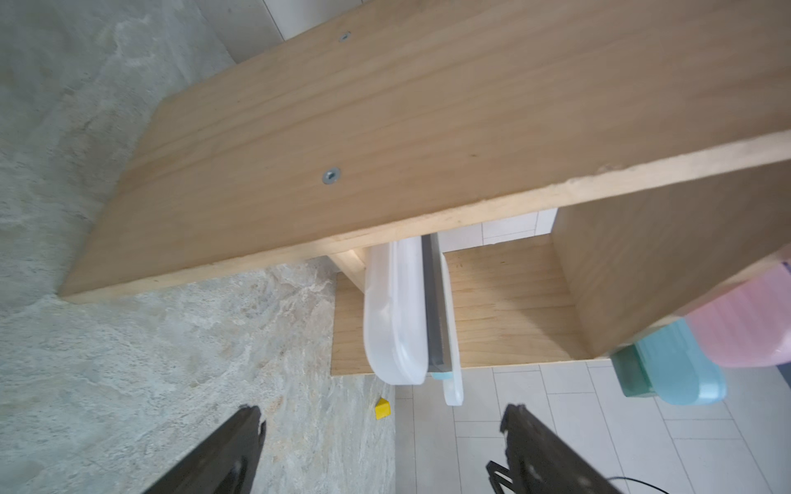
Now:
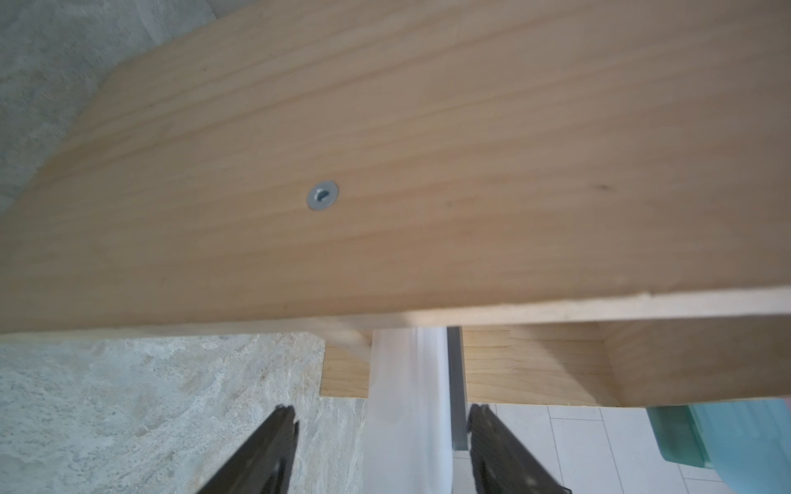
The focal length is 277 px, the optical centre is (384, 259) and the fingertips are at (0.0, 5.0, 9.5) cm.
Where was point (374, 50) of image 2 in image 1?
[358, 86]
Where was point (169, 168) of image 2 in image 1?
[226, 171]
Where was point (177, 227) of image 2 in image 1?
[241, 205]
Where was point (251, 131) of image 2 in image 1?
[280, 143]
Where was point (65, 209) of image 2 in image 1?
[151, 205]
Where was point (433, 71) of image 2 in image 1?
[394, 99]
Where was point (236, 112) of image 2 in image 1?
[268, 131]
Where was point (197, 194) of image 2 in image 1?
[249, 185]
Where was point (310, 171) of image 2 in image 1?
[322, 163]
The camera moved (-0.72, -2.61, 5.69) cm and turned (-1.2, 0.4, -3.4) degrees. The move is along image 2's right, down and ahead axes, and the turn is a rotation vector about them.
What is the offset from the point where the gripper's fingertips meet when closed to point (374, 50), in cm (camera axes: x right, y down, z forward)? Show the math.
Match in image 1: (358, 86)
Lens distortion: small, but non-square pixels can throw off triangulation
Depth by eye ≈ 10.7 cm
Right of the camera ≈ -0.4 cm
Down from the camera ≈ -7.6 cm
From the fingertips = (right, down, depth) − fingertips = (-0.4, -7.6, 10.7) − (0.0, 5.0, 9.5) = (-0.4, -12.6, 1.2) cm
Between the fingers? no
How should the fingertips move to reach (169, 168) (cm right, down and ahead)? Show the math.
Match in image 1: (226, 171)
Lens distortion: small
Without the rotation = (226, 171) rotated by (1.2, -0.4, 3.4) degrees = (228, 155)
Disparity in x = 228 − 169 = 59 px
Pixels from centre = 228 − 384 = -156 px
Depth = (focal length × move right − pixels from centre × move ahead) / disparity = (277 × (-0.72) − (-156) × 5.69) / 59 = (-199.44 − (-887.64)) / 59 = 688.2 / 59 = 11.7 cm
Right of the camera ≈ -9.1 cm
Down from the camera ≈ -3.6 cm
From the fingertips = (right, down, depth) − fingertips = (-9.1, -3.6, 11.7) − (0.0, 5.0, 9.5) = (-9.1, -8.6, 2.2) cm
Between the fingers? no
